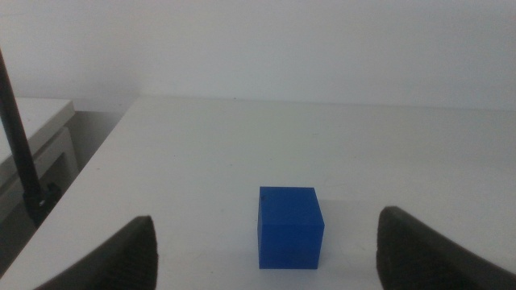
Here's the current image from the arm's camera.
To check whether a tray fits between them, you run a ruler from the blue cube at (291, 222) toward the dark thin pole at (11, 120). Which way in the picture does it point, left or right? left
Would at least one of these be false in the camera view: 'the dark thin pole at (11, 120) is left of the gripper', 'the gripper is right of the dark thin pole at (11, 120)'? no
